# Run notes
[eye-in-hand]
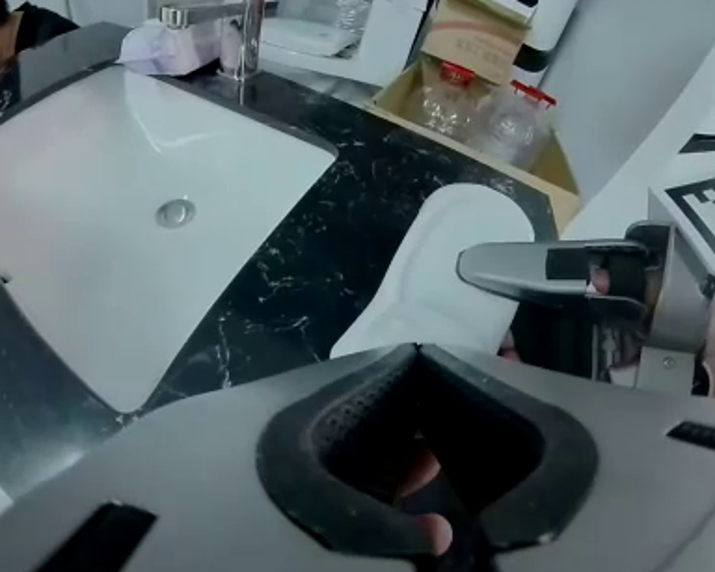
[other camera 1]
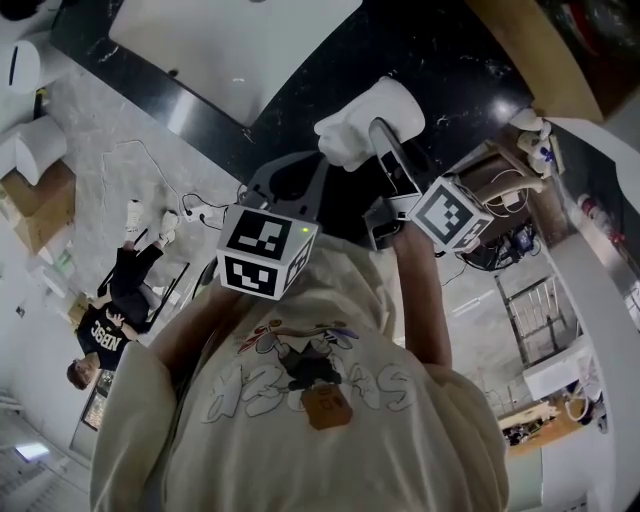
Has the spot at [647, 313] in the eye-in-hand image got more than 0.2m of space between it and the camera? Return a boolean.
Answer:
False
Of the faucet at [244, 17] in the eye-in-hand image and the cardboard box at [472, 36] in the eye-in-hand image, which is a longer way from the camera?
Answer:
The cardboard box, I'd say.
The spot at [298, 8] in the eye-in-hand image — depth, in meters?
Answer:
It's about 0.913m away.
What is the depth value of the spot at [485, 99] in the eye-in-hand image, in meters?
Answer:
I'd say 0.754m.
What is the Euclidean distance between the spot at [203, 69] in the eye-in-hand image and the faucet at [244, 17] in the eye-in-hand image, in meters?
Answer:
About 0.113m, straight-line.
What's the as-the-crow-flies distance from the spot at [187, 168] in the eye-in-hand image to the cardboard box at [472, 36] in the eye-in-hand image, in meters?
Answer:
I get 0.910m.
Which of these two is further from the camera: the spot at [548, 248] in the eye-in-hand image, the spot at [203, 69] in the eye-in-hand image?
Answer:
The spot at [203, 69] in the eye-in-hand image, I'd say.
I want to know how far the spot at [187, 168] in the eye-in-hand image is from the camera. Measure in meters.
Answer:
I'd say 0.242m.
